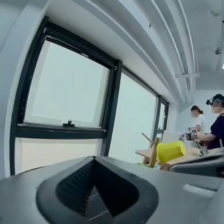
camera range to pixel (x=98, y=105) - 1123 mm
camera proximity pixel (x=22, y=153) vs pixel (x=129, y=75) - Pixel (x=22, y=153)
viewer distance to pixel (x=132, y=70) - 1395 mm
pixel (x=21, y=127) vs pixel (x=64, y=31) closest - Pixel (x=21, y=127)
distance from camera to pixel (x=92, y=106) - 1064 mm
